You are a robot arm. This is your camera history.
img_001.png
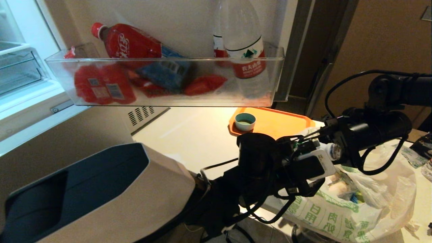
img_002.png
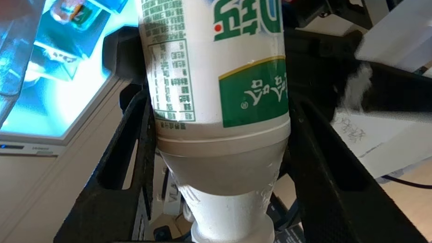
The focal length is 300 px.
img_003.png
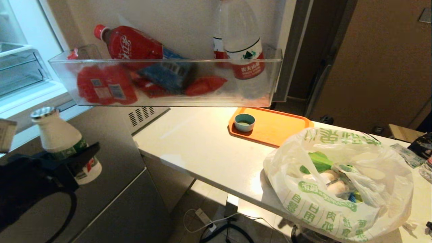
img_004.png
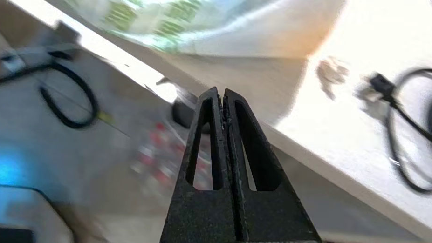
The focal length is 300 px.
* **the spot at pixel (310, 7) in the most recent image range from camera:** 0.275 meters.
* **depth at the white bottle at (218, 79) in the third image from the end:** 0.084 meters.
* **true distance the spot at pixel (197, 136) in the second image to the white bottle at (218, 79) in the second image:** 0.018 meters.
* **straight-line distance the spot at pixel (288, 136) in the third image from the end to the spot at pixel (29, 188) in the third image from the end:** 1.243 meters.
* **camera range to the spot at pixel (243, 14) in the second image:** 0.082 meters.
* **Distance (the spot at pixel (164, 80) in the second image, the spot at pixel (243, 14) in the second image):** 0.030 meters.
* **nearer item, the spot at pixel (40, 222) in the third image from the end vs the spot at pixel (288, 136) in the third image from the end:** The spot at pixel (288, 136) in the third image from the end.
